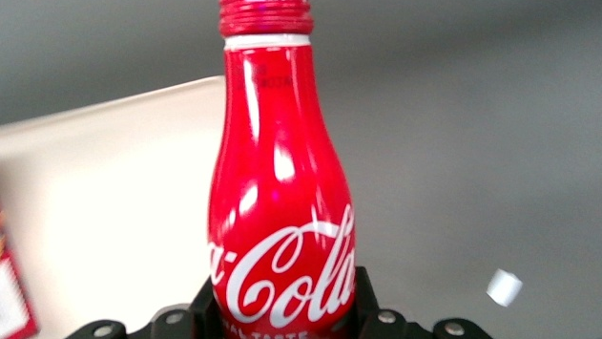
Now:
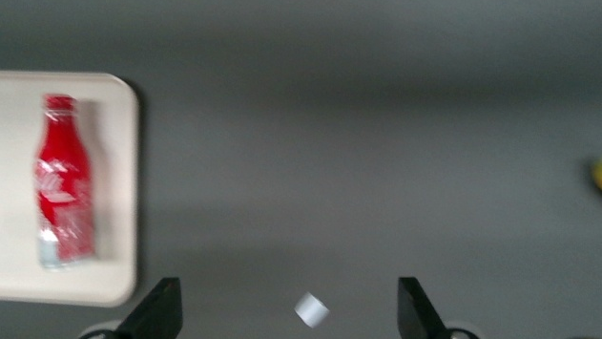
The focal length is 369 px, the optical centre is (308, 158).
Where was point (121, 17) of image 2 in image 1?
hidden
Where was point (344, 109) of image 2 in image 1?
[519, 47]
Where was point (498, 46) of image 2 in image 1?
out of view
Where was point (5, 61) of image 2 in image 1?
[113, 88]
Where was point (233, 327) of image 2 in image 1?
hidden
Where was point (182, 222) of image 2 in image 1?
hidden
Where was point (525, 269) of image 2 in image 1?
out of view
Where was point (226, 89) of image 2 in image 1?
[369, 58]
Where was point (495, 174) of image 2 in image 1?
out of view
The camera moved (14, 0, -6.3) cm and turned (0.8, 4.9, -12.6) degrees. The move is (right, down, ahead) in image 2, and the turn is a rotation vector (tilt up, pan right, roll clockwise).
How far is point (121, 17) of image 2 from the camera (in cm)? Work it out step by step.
In image 1: hidden, so can't triangulate
Estimated depth ≈ 42.2 cm
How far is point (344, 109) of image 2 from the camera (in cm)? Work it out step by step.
In image 1: (519, 47)
Lens distortion: small
Without the rotation = (519, 47) rotated by (-0.8, -4.9, 12.6) degrees = (496, 100)
Parallax in x = 496 − 344 = 152 px
Pixels from centre = 496 − 308 = 188 px
Depth = (focal length × move right − pixels from centre × move ahead) ÷ parallax = (369 × 14 − 188 × (-6.3)) ÷ 152 = (5166 − (-1184.4)) ÷ 152 = 6350.4 ÷ 152 = 41.8 cm
